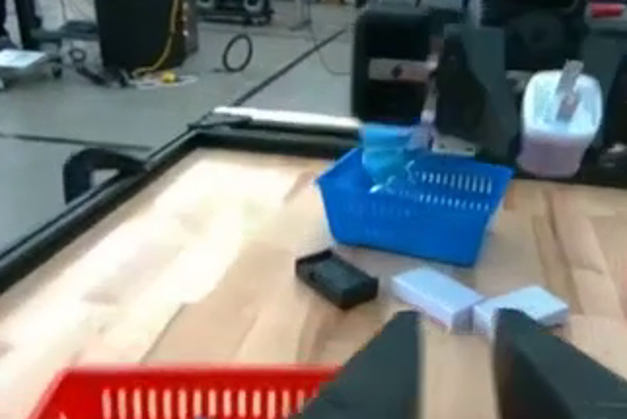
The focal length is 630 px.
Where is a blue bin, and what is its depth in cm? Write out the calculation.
Pixel: (421, 219)
Opposite edges: (317, 184), (489, 216)
Size in the image = √((489 − 317)² + (216 − 184)²) = 175 px
Physical size ≈ 14.4 cm
Depth = focal length × physical size ÷ size in the image = 630 × 14.4 ÷ 175 = 51.8 cm
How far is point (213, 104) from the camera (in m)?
3.825
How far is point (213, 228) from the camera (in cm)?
55.8
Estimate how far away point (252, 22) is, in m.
5.556
